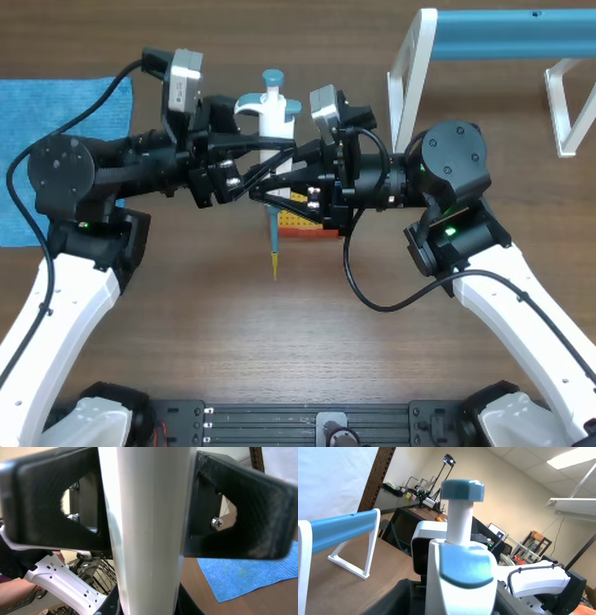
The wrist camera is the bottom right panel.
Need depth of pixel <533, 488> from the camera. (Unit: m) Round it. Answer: 5.03
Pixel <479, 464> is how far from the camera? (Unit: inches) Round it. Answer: 196
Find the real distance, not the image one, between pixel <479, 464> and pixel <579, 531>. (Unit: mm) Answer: 3971
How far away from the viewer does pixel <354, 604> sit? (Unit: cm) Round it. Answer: 49
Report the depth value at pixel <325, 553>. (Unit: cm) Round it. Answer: 62
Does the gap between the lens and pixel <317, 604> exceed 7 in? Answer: yes
